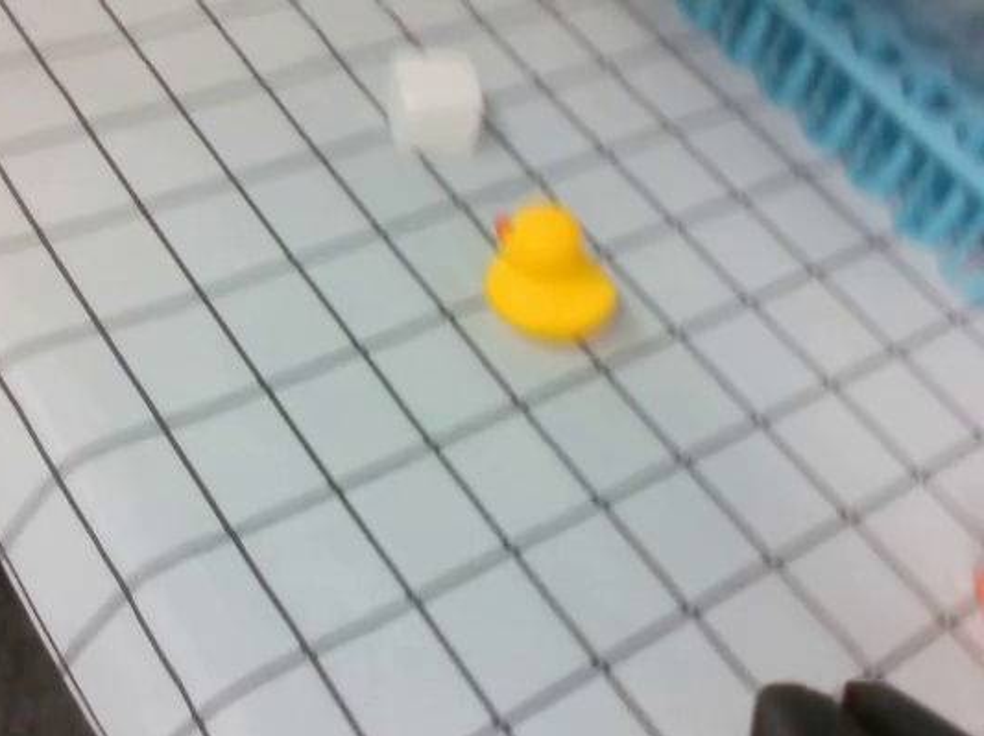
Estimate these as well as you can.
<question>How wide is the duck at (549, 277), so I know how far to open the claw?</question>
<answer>41 millimetres</answer>
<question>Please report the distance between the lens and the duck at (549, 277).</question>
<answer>409 millimetres</answer>
